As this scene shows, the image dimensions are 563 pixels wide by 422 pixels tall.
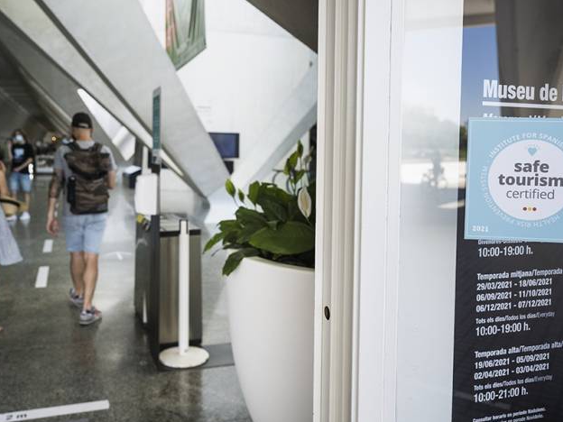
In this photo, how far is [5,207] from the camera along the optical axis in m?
5.63

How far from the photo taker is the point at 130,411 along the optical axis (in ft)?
10.8

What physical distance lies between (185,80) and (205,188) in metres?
7.28

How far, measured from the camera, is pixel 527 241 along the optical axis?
183cm

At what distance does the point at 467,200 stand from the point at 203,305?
433cm

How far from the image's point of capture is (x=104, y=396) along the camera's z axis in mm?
3518

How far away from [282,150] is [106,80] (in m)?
7.58

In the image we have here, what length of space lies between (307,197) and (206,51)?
1658 cm

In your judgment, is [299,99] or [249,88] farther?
[249,88]

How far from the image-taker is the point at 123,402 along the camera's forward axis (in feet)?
11.2

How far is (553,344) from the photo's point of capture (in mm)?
1891

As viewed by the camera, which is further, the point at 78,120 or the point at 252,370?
the point at 78,120

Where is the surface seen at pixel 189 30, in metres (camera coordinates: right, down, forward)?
(-1.36, -2.65, 8.20)

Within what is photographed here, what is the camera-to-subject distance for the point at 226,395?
3.54m

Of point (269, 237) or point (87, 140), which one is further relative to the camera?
point (87, 140)

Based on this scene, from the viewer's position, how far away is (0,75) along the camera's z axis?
27.4 m

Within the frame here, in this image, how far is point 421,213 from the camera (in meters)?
1.76

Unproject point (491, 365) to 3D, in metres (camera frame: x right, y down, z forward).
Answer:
(0.69, 0.51, 1.84)

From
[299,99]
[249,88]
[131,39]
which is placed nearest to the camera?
[131,39]

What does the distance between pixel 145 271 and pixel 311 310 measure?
2.73 metres

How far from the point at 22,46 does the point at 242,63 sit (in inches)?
278

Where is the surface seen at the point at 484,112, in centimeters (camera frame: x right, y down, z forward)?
(64, -31, 175)

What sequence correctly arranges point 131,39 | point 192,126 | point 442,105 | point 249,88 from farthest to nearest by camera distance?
point 249,88, point 192,126, point 131,39, point 442,105
